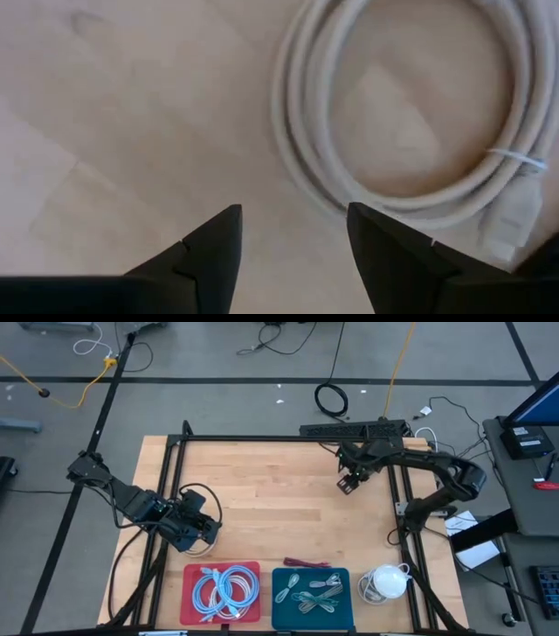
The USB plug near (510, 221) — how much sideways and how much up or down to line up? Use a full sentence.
To line the gripper up with the USB plug near (510, 221), it should move 5.5 in to the right and 1.6 in down.
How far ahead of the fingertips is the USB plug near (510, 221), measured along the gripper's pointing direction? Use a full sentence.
Ignoring sideways offset, the USB plug near (510, 221) is ahead of the fingertips along the tool axis by 2.4 in.
